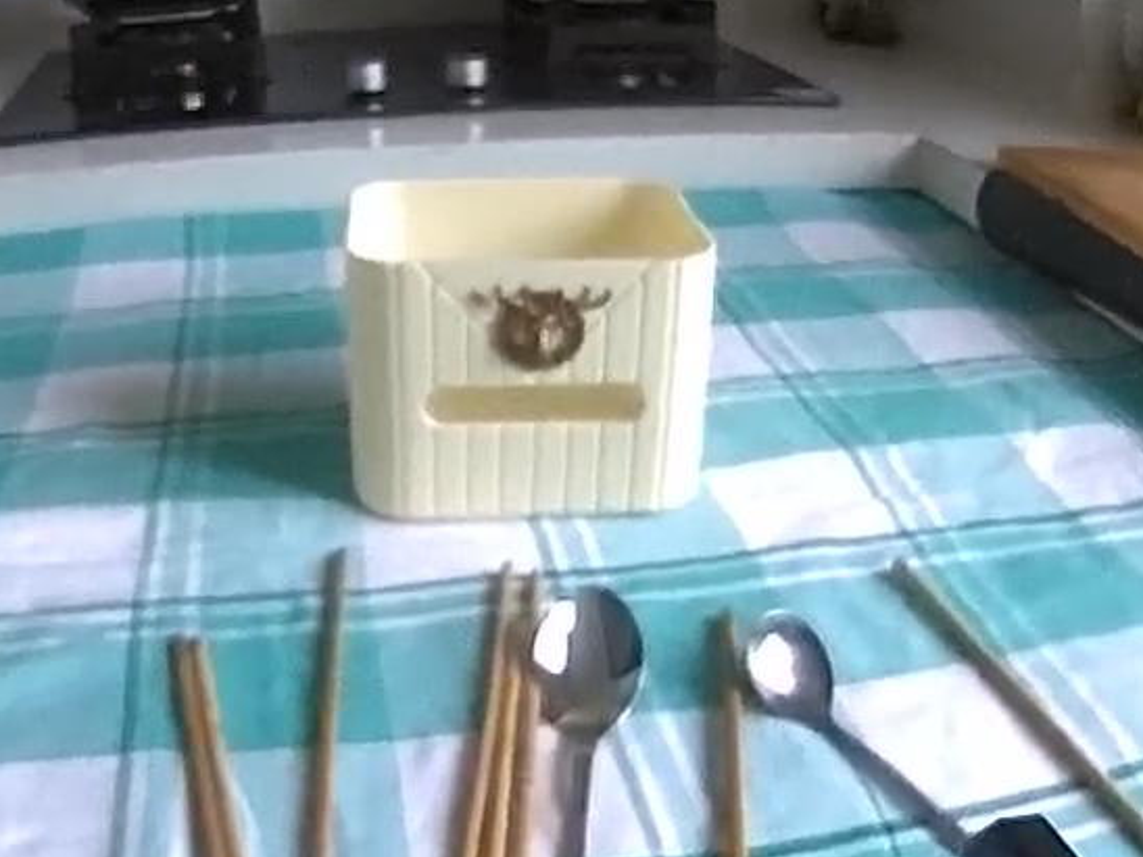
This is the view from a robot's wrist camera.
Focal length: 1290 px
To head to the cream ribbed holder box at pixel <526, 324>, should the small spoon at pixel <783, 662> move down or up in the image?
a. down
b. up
b.
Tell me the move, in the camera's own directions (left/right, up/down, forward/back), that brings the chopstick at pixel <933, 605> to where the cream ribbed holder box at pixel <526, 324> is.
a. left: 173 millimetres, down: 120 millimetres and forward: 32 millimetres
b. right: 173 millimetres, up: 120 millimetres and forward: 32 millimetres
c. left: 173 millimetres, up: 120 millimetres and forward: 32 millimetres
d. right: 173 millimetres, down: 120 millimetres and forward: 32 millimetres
c.
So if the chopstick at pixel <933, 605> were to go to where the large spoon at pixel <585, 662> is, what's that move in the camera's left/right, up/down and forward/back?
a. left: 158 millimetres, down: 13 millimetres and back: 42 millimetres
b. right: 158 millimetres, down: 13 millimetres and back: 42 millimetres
a.
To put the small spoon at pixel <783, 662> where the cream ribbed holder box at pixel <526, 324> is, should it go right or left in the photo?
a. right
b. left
b.
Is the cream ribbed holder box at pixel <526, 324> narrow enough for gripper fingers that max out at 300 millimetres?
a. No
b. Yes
b.
